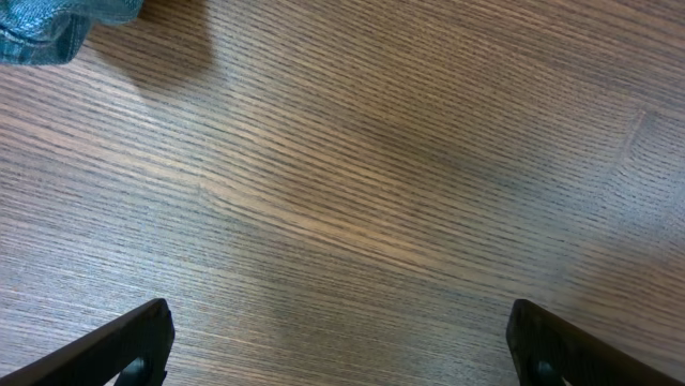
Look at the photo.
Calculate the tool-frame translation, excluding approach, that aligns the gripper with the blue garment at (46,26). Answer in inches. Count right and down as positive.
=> [-2.6, -2.8]
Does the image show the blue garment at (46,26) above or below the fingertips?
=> above
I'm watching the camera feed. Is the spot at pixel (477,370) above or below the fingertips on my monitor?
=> below
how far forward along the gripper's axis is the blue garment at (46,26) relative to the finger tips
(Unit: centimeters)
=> 1.5
